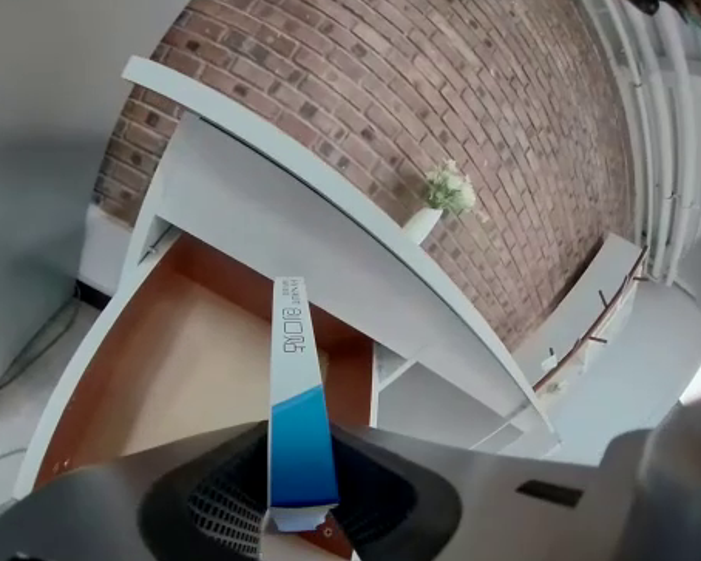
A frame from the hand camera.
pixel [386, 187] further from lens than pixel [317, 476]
Yes.
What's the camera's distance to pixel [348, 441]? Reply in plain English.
Maybe 7.8 centimetres.
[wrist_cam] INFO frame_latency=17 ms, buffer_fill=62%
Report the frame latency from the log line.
The frame latency is 17 ms.
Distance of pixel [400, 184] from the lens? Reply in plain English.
Somewhere near 74.2 centimetres.
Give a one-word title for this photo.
Drawer
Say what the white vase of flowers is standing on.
The white vase is standing on the white top of the unit with the open drawer.
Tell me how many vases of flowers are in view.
There is one vase of flowers in view.
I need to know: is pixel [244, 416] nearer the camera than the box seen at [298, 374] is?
No.
